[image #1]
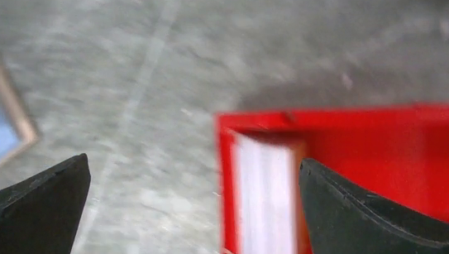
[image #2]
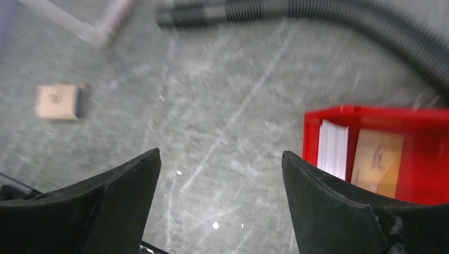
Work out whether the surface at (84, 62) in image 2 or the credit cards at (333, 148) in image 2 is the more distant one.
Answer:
the surface at (84, 62) in image 2
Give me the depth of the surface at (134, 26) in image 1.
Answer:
30.9 centimetres
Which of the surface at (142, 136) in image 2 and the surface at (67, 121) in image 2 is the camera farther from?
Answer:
the surface at (67, 121) in image 2
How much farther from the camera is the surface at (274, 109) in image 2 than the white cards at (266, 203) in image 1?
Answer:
12.5 centimetres
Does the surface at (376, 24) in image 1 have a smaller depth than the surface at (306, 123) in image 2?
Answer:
yes
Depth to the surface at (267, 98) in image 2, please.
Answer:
36.9 centimetres
